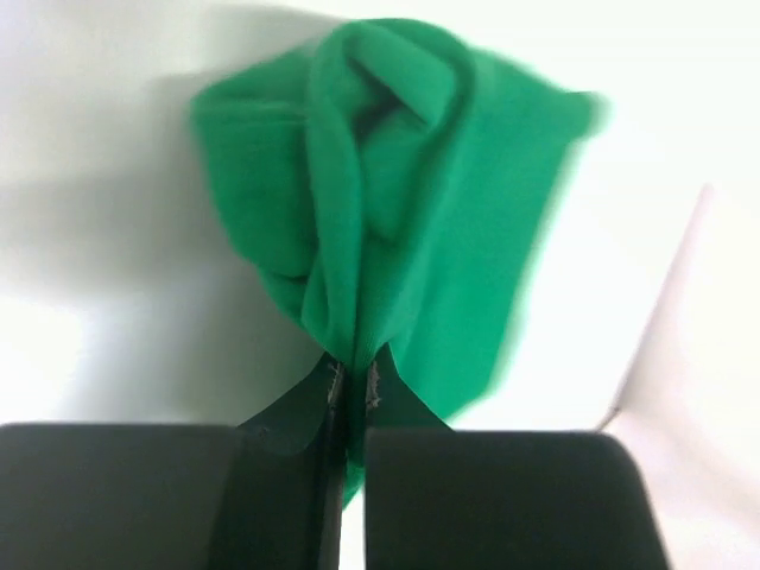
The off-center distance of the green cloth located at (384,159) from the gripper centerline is 7 mm to the right.
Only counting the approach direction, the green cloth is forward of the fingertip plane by 42 mm.
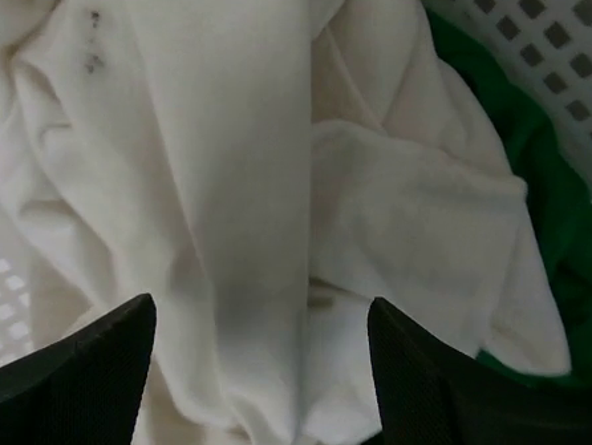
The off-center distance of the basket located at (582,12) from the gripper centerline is 82 mm to the right.
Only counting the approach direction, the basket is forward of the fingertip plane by 47 mm.
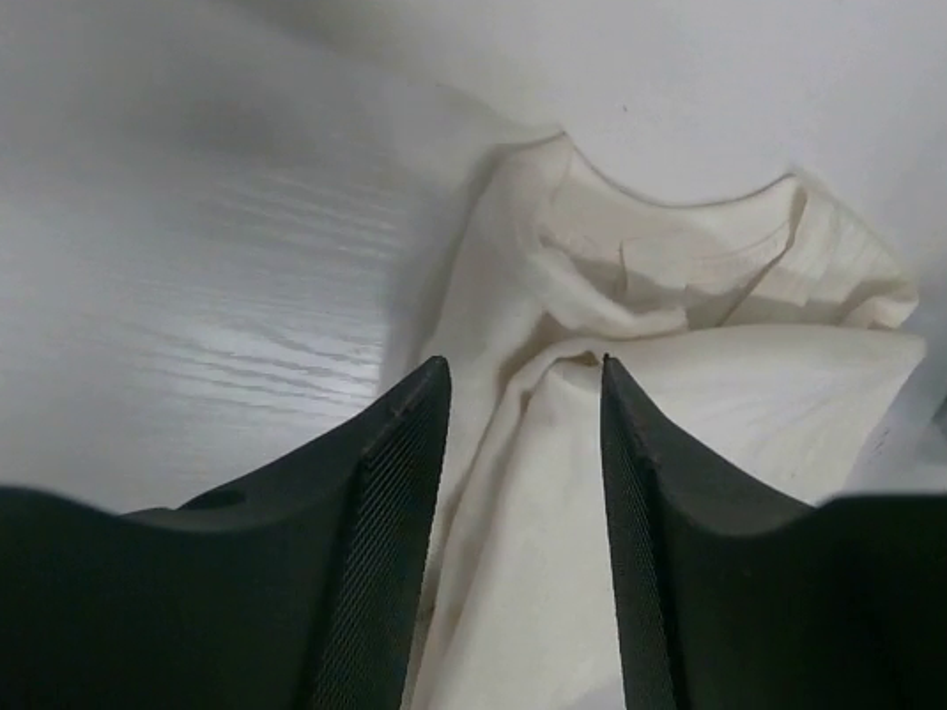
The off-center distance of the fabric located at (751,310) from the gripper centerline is 96 mm to the right.
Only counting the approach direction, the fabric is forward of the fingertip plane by 110 mm.
